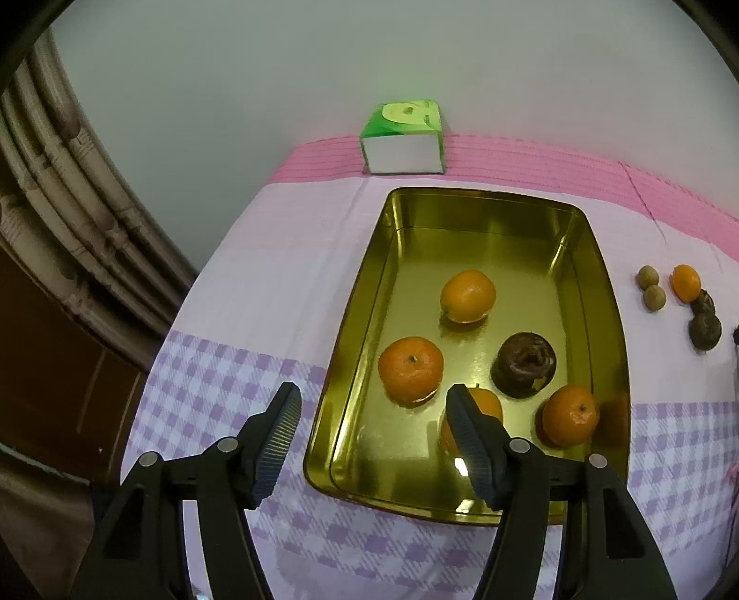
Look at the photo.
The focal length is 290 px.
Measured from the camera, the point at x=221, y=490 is 2 in away.
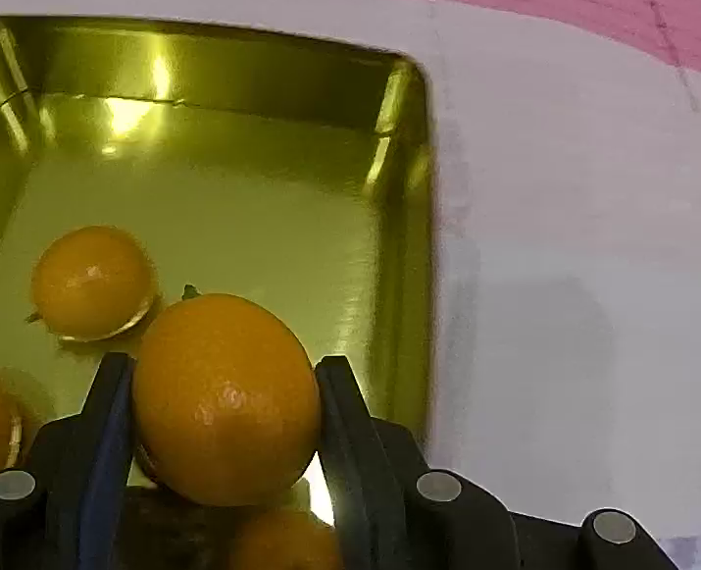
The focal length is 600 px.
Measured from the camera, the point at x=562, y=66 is 11 in away.
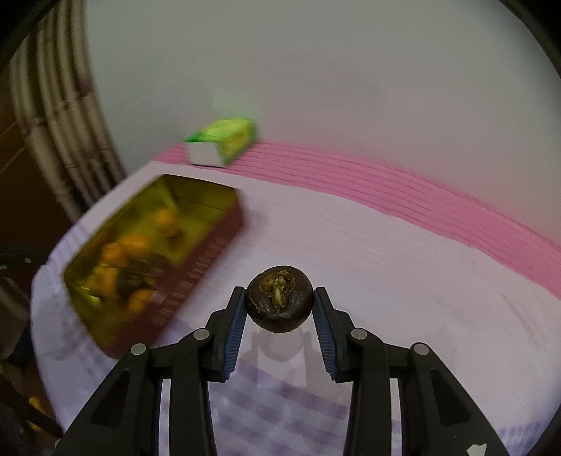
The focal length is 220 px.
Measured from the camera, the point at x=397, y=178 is 13 in away.
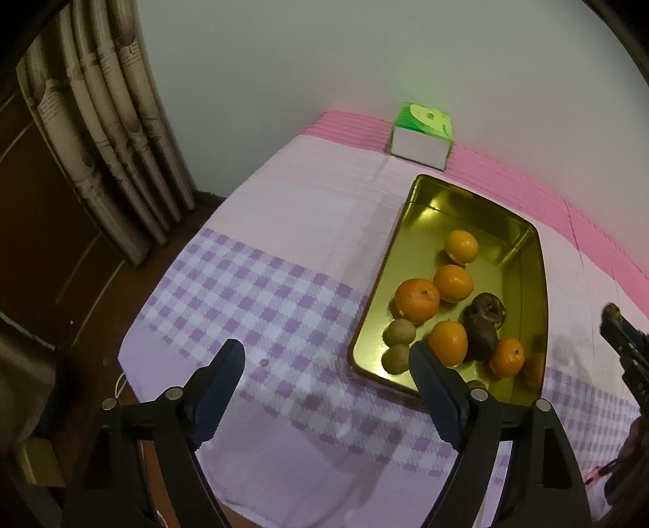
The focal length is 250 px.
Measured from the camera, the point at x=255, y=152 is 26 in away.
